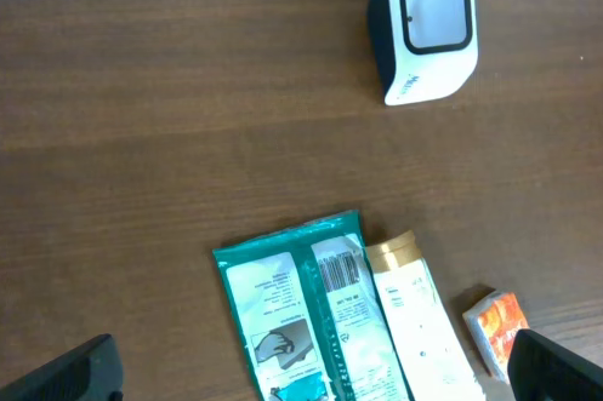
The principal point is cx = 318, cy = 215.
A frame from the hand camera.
[request] State the position of the pale green packet relative to the fingertips of the gripper as x, y, z values in cm, with the camera axes being x right, y down, z forward.
[reply] (1.0, 11.3, 25.4)
[request] Estimate the barcode's position minus the fingertip point, component-wise along the camera axes x right, y down, z forward, in cm.
[reply] (2.0, 1.9, 27.7)
